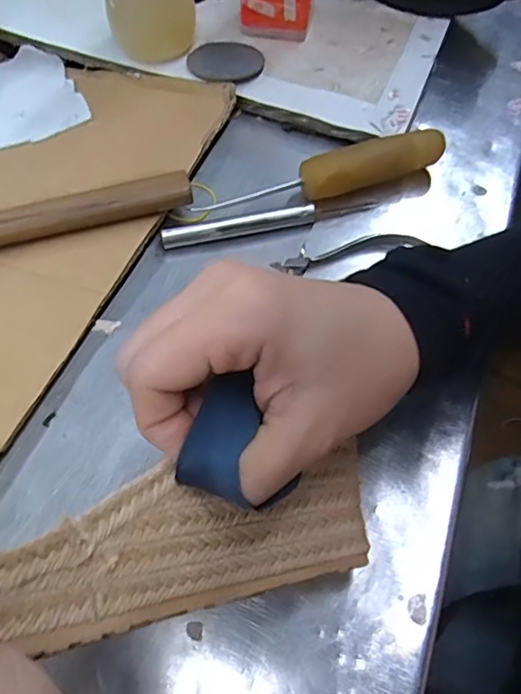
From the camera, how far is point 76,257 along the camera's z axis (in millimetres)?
317

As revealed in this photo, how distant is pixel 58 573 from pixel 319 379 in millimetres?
95

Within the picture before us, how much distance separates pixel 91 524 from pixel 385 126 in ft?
1.107

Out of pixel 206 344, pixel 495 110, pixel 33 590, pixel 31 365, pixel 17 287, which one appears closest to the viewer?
pixel 33 590

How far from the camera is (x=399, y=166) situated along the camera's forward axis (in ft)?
1.186

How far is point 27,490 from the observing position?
0.841 feet

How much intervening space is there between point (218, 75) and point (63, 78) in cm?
13.5

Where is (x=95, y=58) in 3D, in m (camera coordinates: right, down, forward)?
(-0.130, -0.226, 0.420)

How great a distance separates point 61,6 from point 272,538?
46.8 cm

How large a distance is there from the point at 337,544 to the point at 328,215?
0.224 m

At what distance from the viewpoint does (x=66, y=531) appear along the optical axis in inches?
6.08

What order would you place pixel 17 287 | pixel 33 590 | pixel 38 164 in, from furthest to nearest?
pixel 38 164, pixel 17 287, pixel 33 590

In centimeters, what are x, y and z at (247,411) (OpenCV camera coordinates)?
(-0.4, 2.3, 18.8)

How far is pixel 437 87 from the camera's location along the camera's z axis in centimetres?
43.6

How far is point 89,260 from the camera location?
31.5 centimetres

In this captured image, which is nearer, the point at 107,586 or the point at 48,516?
the point at 107,586

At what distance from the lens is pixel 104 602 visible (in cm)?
15.8

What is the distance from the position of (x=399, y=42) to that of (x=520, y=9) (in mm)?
163

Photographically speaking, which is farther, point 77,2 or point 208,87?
point 77,2

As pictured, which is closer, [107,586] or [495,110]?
[107,586]

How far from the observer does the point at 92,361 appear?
11.52 inches

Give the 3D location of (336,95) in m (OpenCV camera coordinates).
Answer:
(0.056, -0.186, 0.398)

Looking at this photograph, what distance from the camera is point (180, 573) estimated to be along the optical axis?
18.1cm
